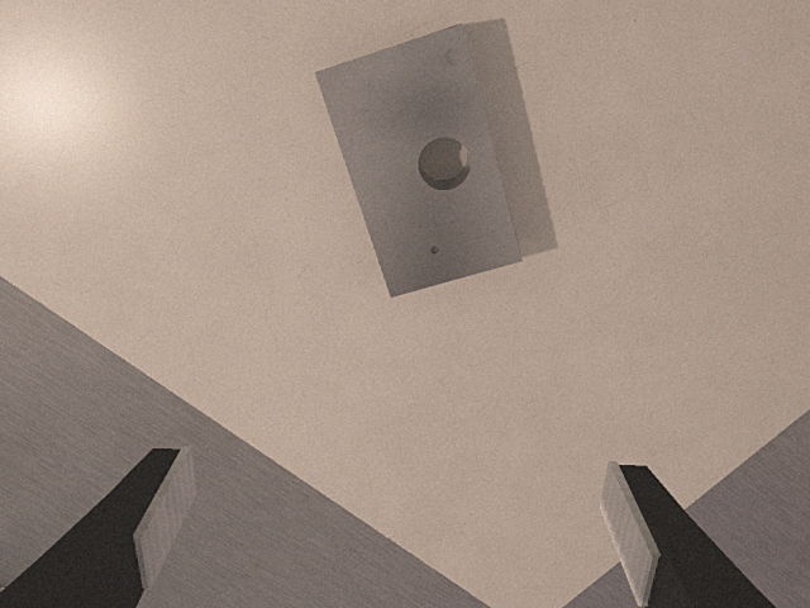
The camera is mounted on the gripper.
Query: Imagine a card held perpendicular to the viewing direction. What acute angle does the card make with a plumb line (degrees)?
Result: 68 deg
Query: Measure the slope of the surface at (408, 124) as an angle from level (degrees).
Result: 0 deg
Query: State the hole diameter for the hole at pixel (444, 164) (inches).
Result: 1.3 inches
